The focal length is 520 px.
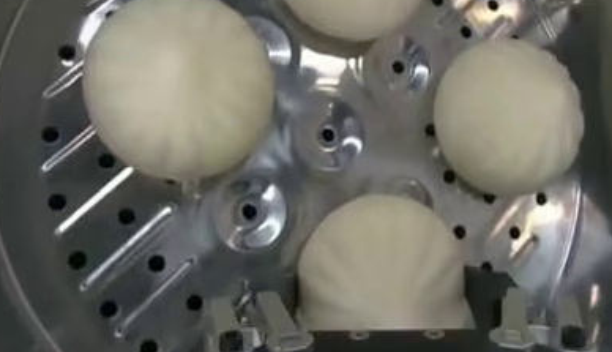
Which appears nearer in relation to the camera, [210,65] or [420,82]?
[210,65]

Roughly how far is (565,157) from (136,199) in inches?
7.08

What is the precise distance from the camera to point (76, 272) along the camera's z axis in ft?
0.716

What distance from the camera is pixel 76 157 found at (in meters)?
0.224

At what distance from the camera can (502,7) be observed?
0.247m

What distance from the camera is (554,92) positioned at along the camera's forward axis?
21.1 cm

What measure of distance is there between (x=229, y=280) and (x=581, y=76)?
0.183 meters

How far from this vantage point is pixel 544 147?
0.675 ft

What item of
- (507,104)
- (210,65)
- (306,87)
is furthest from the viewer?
(306,87)

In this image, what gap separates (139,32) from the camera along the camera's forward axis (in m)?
0.185

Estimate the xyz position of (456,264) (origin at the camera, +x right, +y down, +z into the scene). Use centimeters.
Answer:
(6.8, 4.0, 23.0)

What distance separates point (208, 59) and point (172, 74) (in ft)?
0.044

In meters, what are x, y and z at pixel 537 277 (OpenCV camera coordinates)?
(0.109, 0.048, 0.238)

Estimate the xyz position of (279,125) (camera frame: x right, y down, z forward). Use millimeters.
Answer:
(-11, -22, 230)

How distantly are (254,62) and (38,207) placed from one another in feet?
0.344

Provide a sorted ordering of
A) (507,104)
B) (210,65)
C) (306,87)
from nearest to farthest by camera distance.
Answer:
(210,65) < (507,104) < (306,87)

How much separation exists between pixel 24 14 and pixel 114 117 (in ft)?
0.240

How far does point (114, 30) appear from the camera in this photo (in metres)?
0.189

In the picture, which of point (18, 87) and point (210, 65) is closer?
point (210, 65)

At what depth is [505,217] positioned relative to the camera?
23.4cm

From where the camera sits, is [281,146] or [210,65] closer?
[210,65]

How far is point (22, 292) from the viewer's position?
0.210 m

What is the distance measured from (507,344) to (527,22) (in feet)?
0.549
